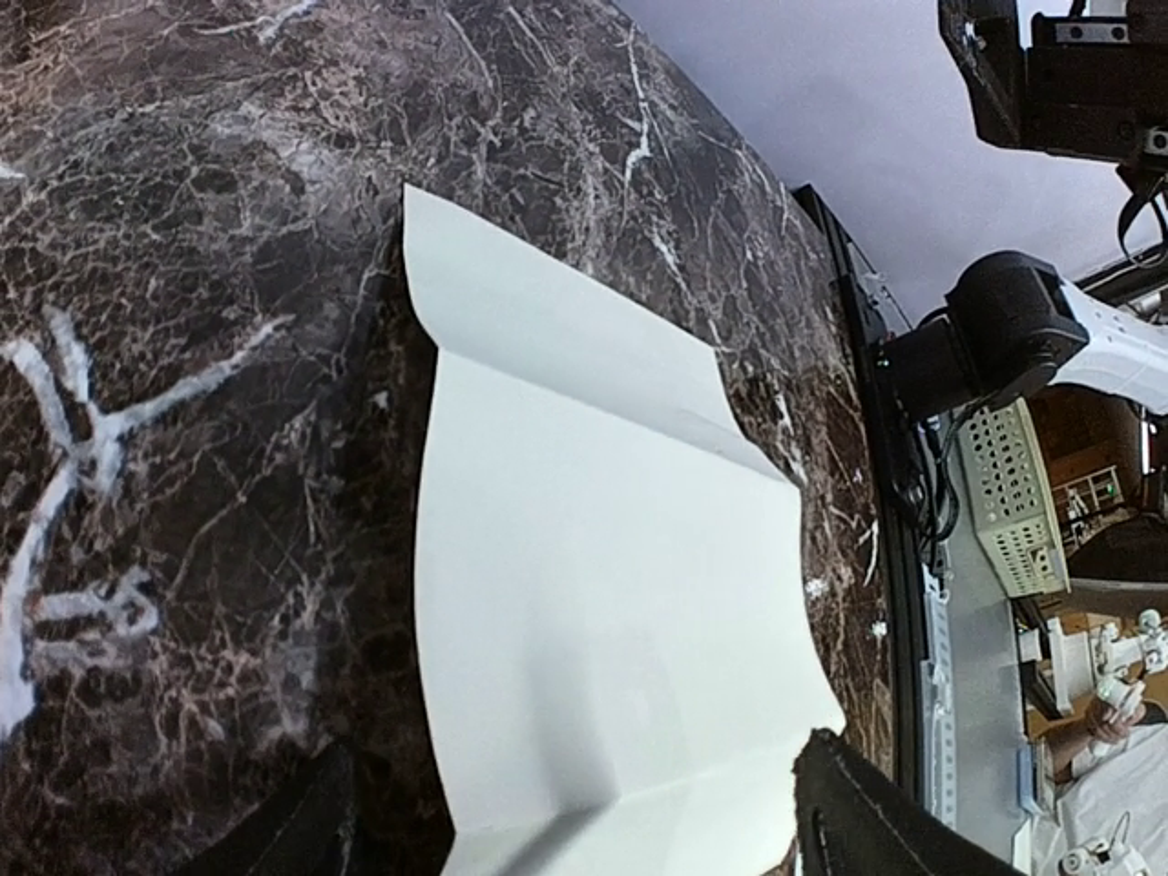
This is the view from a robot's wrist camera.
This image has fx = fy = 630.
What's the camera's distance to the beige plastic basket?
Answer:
516 millimeters
